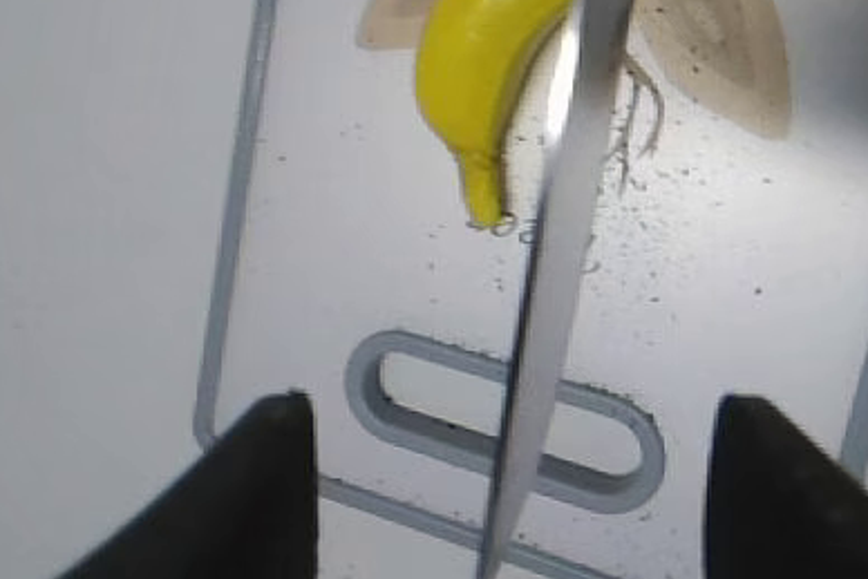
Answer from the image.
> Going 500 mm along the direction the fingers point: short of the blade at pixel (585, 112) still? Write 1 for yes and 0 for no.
0
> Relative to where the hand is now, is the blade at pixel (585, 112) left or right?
My answer: right.
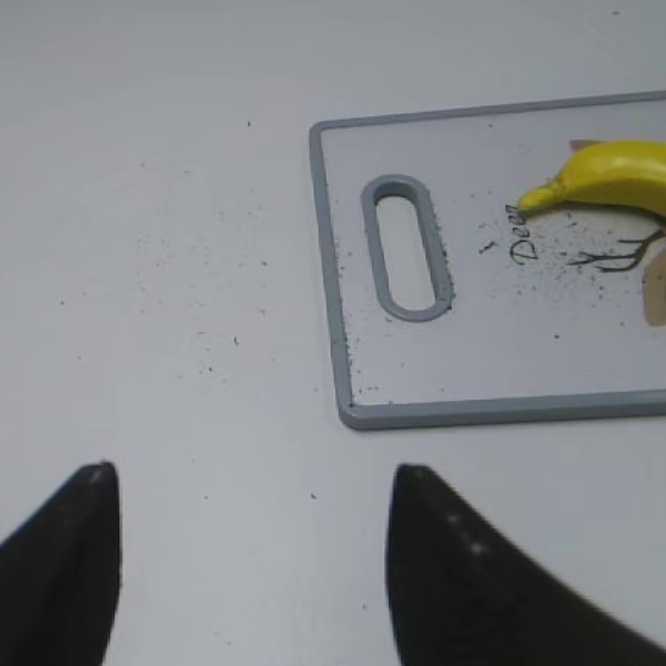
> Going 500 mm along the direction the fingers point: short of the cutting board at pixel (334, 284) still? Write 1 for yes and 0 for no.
0
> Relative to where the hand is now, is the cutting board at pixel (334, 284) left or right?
My answer: right.
